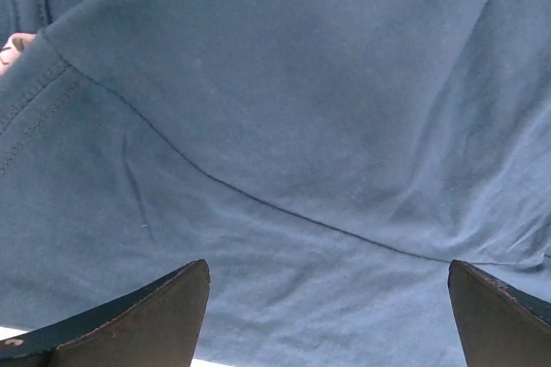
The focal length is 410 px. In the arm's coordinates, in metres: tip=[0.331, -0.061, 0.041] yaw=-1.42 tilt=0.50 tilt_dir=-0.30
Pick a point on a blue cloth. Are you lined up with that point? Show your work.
Blue cloth: pixel (328, 134)
Where the gripper would land: (308, 241)
Gap right in the picture ≈ 0.008 m
Gap up in the picture ≈ 0.046 m
Picture right, in the arm's axes = (cos(yaw), sin(yaw)) = (cos(-1.42), sin(-1.42)) = (0.150, -0.989)
Picture up, in the arm's axes = (-sin(yaw), cos(yaw)) = (0.989, 0.150)
Move = gap right · picture right + gap up · picture up = 0.008 · (0.150, -0.989) + 0.046 · (0.989, 0.150) = (0.047, -0.001) m
New position = tip + move = (0.331, -0.061) + (0.047, -0.001) = (0.378, -0.062) m
Length of the move = √(0.047² + (-0.001)²) = 0.047 m
Lined up (within 0.02 m)? 0.047 ≥ 0.02, so no
